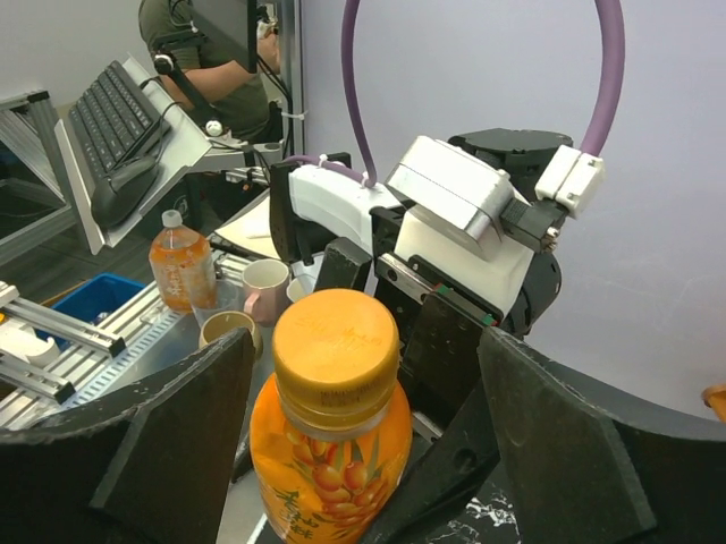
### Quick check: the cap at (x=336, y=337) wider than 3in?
no

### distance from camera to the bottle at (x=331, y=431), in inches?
Around 5.5in.

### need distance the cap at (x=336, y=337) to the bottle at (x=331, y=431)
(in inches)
Somewhere around 1.2in.

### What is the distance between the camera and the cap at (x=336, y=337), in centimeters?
Depth: 13.2cm.

